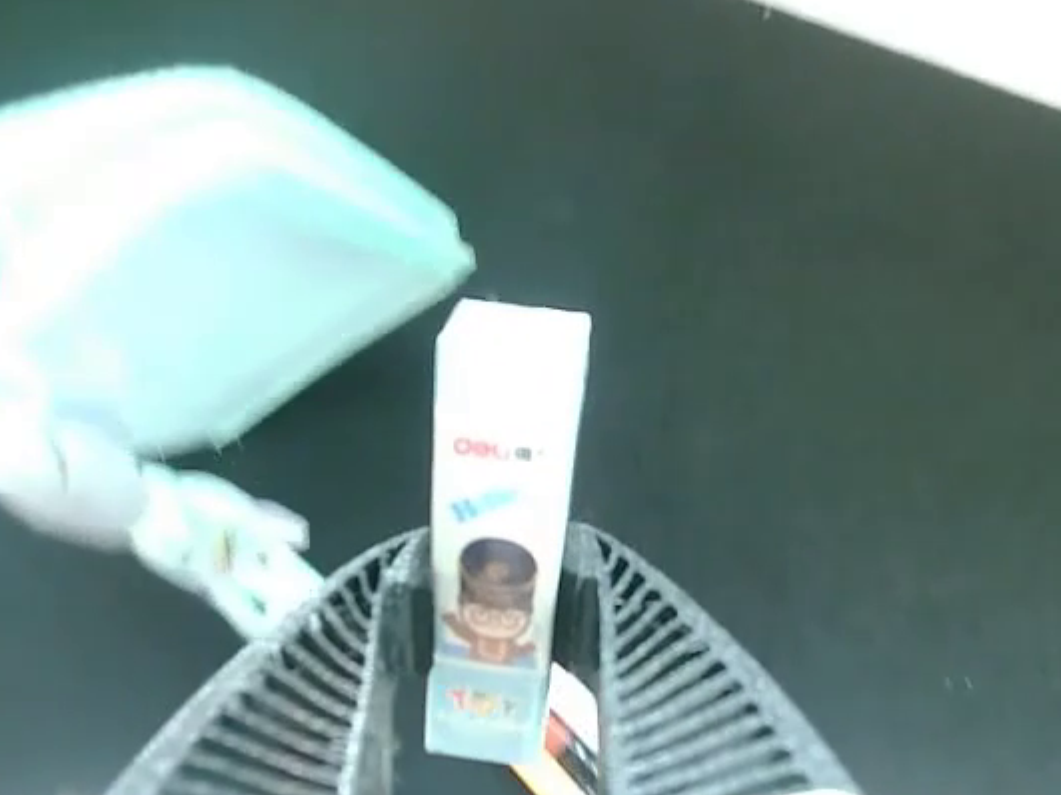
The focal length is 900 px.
For the small box seen at [510, 450], the width is 18 mm.
